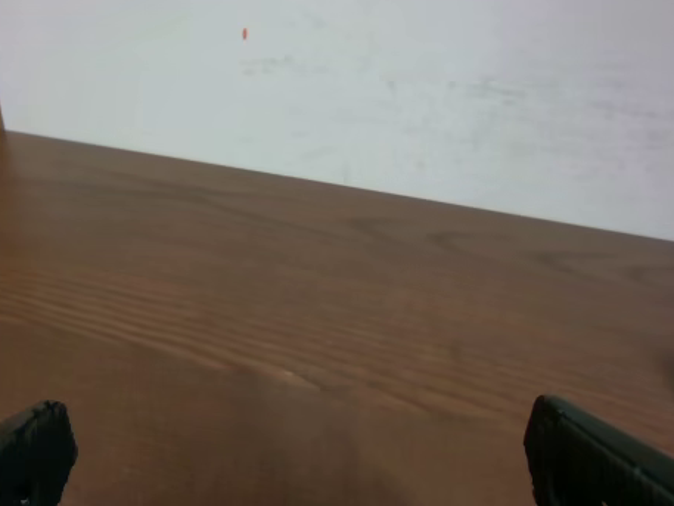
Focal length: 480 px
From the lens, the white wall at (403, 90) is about 0.566 m away.
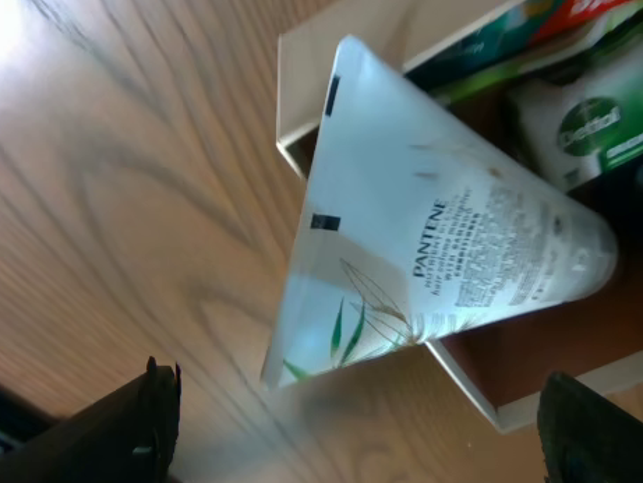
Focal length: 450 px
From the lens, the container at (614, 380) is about 0.202 m away.
